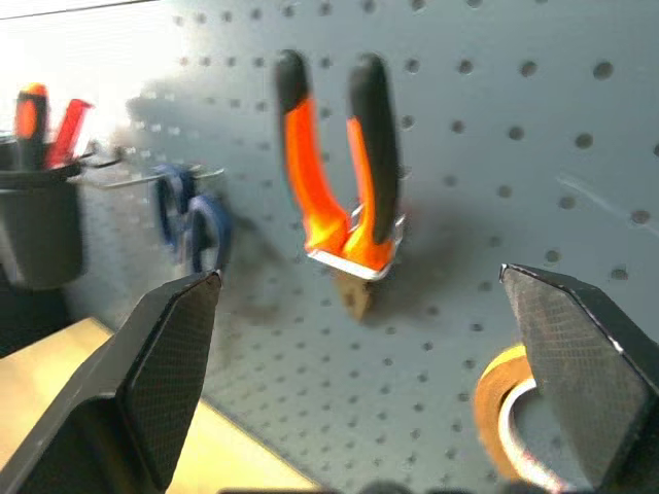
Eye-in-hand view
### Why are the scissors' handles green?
The scissors' handles are actually blue, not green.

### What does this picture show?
Between two dark gripper fingers, a grey pegboard holds various hand tools, with a roll of tape and a black cup also in view.

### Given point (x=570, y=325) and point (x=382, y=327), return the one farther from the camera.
Point (x=382, y=327) is farther.

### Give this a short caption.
Tools hanging on a workshop pegboard

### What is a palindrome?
A palindrome is a word or phrase that reads the same forwards and backwards.

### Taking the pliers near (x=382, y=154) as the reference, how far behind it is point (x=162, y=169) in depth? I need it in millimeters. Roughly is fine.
By about 126 millimeters.

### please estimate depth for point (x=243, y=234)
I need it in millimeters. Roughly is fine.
Point (x=243, y=234) sits about 297 millimeters away.

